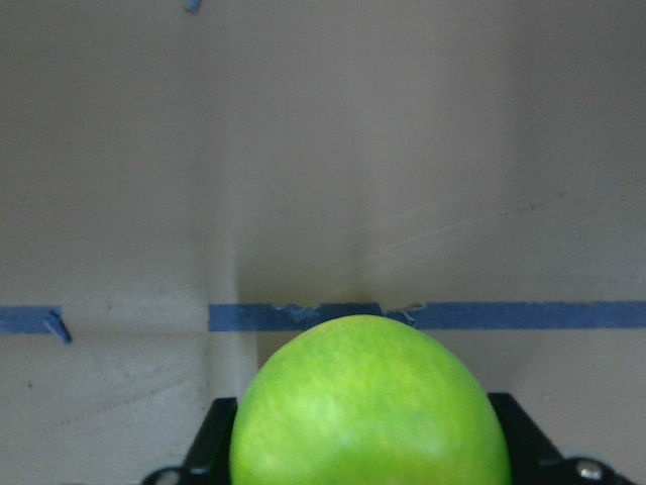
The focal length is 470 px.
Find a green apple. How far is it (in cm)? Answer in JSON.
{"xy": [361, 403], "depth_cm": 12.4}
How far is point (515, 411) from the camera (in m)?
0.133
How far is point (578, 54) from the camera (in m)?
0.149
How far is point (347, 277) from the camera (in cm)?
16.0
